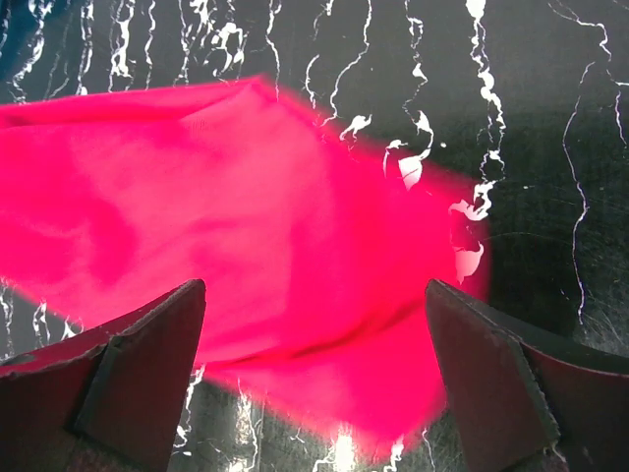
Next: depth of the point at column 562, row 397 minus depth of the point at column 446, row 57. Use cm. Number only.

-16.0

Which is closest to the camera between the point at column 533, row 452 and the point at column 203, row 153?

point at column 533, row 452

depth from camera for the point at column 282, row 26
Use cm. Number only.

28.6

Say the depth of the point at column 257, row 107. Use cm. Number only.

27.6

